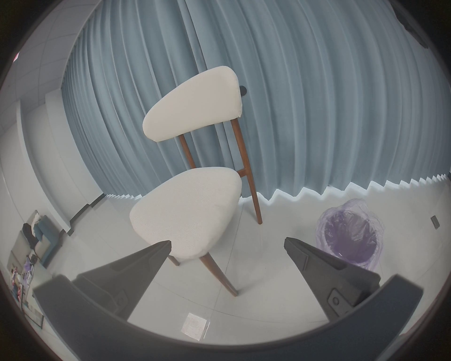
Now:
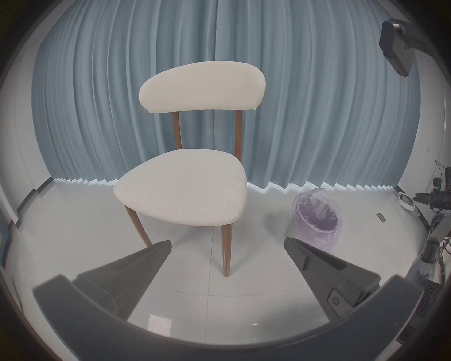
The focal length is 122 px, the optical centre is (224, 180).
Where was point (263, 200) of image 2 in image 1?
[294, 210]
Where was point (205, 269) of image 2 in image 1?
[217, 283]
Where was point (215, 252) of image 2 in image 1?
[230, 268]
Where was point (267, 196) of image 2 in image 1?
[300, 204]
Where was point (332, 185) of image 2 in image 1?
[383, 183]
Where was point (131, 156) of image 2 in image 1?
[164, 174]
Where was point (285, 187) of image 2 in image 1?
[321, 192]
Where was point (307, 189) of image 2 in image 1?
[350, 193]
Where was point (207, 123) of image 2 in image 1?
[219, 135]
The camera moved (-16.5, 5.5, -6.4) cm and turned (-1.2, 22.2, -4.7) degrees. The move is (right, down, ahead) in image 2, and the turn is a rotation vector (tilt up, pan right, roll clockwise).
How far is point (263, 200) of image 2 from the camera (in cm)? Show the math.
Same point in image 1: (294, 210)
Lens distortion: too large to triangulate
Depth ≈ 89.7 cm
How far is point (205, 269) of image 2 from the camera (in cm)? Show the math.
Same point in image 1: (217, 283)
Lens distortion: too large to triangulate
Depth ≈ 49.6 cm
